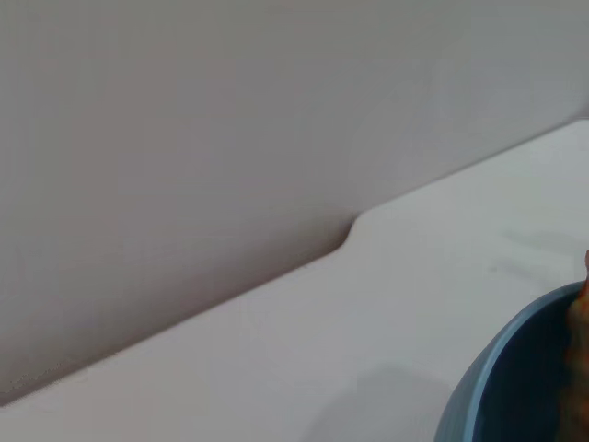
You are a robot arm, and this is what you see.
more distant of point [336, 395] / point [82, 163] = Point [336, 395]
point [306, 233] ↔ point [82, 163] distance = 19.0 cm
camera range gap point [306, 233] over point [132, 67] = 16.2 cm
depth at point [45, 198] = 26.6 cm
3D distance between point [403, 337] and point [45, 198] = 23.4 cm
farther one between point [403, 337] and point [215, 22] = Point [403, 337]
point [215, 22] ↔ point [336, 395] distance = 21.6 cm
